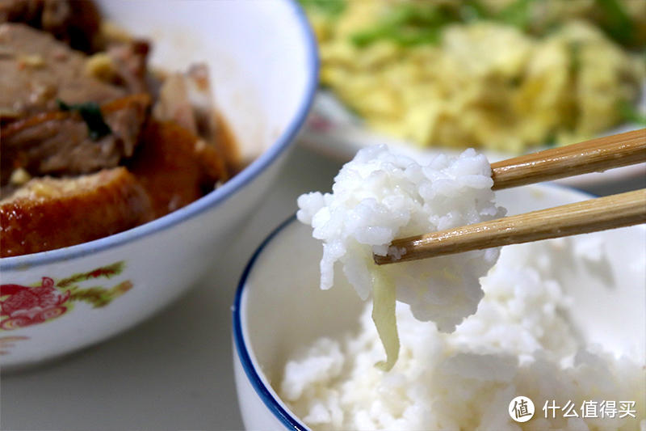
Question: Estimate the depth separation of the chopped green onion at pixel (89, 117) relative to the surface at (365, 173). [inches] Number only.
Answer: 2.0

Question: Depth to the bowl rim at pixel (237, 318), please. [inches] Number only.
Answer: 11.0

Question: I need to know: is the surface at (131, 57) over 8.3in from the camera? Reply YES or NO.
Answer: YES

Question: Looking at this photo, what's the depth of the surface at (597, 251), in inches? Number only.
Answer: 12.2

